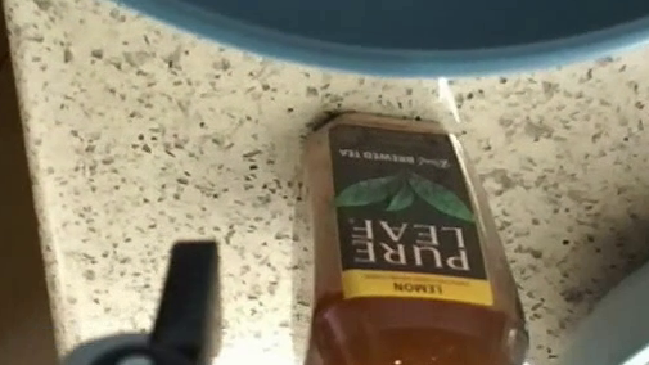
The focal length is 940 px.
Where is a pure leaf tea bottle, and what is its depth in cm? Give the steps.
Location: (417, 315)
Opposite edges: (314, 300), (517, 307)
Span in pixels = √((517 - 314)² + (307 - 300)²) = 203 px
Actual span ≈ 5.8 cm
Distance from the camera = focal length · actual span / span in pixels = 940 · 5.8 / 203 = 26.9 cm
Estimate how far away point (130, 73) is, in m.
0.356
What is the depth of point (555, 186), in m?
0.383
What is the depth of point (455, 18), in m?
0.225
